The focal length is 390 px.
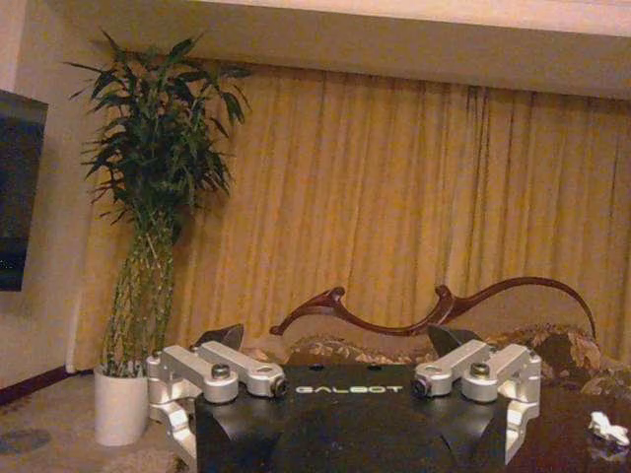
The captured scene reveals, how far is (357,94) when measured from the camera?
8.852 feet

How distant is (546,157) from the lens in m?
2.620

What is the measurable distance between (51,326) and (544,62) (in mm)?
3419

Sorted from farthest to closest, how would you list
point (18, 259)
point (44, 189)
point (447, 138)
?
1. point (447, 138)
2. point (44, 189)
3. point (18, 259)

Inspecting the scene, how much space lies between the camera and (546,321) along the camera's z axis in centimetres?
196.9

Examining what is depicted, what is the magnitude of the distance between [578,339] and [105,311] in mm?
2787

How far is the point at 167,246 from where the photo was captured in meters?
2.069

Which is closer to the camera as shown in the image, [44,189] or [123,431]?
[123,431]

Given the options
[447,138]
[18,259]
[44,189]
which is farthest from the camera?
[447,138]

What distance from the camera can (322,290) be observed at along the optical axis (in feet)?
8.566

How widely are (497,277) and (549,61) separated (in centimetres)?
132.2

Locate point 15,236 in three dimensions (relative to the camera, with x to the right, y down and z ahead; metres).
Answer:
(-1.451, -0.025, 1.845)

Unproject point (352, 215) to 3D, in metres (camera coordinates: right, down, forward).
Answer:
(0.240, -0.178, 2.654)

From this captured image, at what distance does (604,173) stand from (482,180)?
82.1 cm

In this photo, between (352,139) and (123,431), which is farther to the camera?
(352,139)

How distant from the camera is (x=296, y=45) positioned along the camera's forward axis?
2360mm

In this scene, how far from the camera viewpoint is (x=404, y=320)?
2620 mm

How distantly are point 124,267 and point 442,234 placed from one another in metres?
1.939

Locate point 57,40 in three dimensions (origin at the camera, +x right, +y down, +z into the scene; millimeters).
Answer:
(-1521, -1175, 2251)

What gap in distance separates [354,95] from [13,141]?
1988 millimetres

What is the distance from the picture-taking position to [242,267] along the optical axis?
8.795 feet

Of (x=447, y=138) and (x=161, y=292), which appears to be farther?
(x=447, y=138)

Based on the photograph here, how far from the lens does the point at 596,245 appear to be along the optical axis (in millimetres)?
2567
